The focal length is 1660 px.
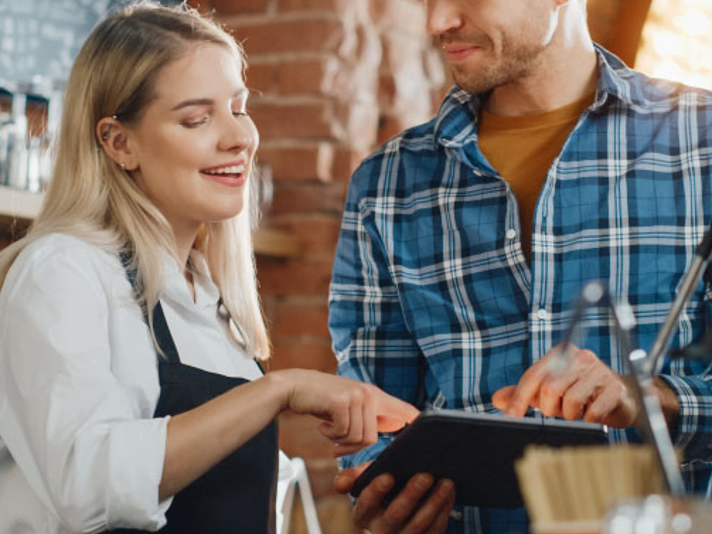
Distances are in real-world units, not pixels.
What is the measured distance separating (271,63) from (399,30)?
0.31 meters

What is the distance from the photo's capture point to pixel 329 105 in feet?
11.3

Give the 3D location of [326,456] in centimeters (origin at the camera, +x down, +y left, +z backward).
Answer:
(39, 6, -344)

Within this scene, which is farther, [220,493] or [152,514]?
[220,493]

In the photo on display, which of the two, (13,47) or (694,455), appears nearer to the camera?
(694,455)

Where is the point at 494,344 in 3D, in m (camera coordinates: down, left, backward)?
(0.10, -0.18, -2.10)

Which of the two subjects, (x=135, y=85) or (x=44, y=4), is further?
(x=44, y=4)

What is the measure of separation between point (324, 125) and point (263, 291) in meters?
0.37

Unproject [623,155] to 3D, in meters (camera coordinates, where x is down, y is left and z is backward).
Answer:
(-0.14, -0.34, -2.12)

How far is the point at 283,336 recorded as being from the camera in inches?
137

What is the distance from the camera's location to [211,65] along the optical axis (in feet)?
6.85

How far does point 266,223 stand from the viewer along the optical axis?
11.4 feet

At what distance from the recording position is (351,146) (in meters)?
3.48

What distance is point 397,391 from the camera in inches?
87.4

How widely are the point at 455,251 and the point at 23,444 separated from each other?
0.70m

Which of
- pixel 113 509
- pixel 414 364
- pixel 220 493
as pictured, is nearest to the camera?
pixel 113 509

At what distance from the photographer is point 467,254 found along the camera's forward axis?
2145 millimetres

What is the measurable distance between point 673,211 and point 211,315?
0.59 m

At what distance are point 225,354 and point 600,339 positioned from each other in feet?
1.50

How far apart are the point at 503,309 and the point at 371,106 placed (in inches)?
59.2

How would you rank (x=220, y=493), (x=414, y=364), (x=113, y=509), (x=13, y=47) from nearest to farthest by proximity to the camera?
(x=113, y=509) → (x=220, y=493) → (x=414, y=364) → (x=13, y=47)

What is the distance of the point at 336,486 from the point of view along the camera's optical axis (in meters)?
1.73

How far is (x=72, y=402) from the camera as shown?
1.57 meters
